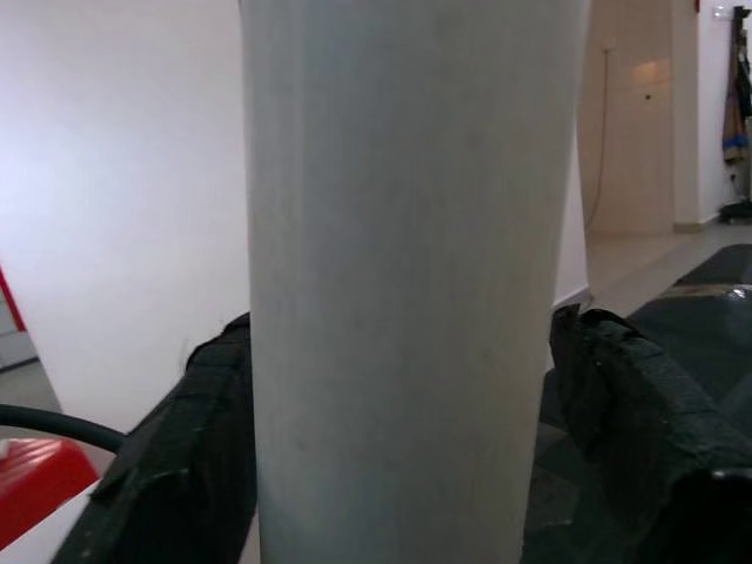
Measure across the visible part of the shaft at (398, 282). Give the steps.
Physical span ≈ 4.1 cm
Endpoints: (250, 282), (556, 282)
Span in pixels = 556 - 250 = 306 px
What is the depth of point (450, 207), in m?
0.053
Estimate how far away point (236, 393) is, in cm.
7.0
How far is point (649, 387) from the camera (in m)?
0.068
